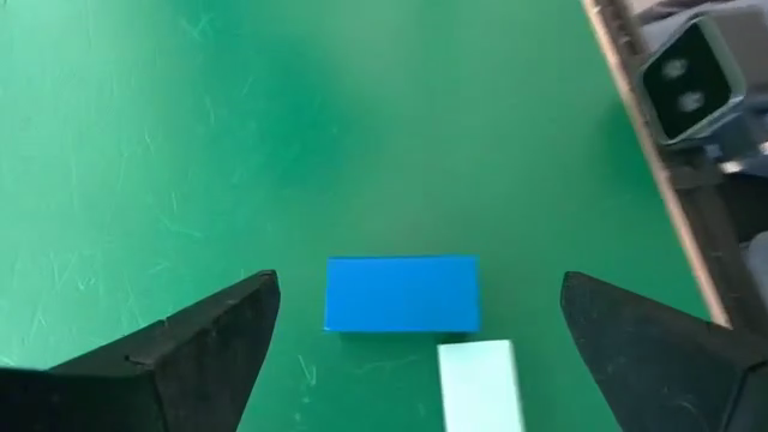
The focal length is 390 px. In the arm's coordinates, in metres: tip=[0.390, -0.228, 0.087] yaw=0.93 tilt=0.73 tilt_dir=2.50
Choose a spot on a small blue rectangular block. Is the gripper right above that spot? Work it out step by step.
Small blue rectangular block: pixel (402, 294)
Where the gripper would land: (415, 307)
Error right in the picture ≈ -0.005 m
Error up in the picture ≈ 0.005 m
Picture right, in the arm's axes = (cos(yaw), sin(yaw)) = (cos(0.93), sin(0.93)) = (0.598, 0.802)
Picture up, in the arm's axes = (-sin(yaw), cos(yaw)) = (-0.802, 0.598)
Move = error right · picture right + error up · picture up = -0.005 · (0.598, 0.802) + 0.005 · (-0.802, 0.598) = (-0.007, -0.001) m
New position = tip + move = (0.390, -0.228) + (-0.007, -0.001) = (0.383, -0.229) m
Distance to move = √((-0.007)² + (-0.001)²) = 0.007 m
Lined up (within 0.02 m)? 0.007 < 0.02, so yes
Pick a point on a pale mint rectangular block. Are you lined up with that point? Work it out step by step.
Pale mint rectangular block: pixel (481, 384)
Where the gripper would land: (415, 307)
Error right in the picture ≈ 0.026 m
Error up in the picture ≈ -0.027 m
Picture right, in the arm's axes = (cos(yaw), sin(yaw)) = (cos(0.93), sin(0.93)) = (0.598, 0.802)
Picture up, in the arm's axes = (-sin(yaw), cos(yaw)) = (-0.802, 0.598)
Move = error right · picture right + error up · picture up = 0.026 · (0.598, 0.802) + (-0.027) · (-0.802, 0.598) = (0.037, 0.005) m
New position = tip + move = (0.390, -0.228) + (0.037, 0.005) = (0.427, -0.223) m
Distance to move = √(0.037² + 0.005²) = 0.037 m
Lined up (within 0.02 m)? 0.037 ≥ 0.02, so no
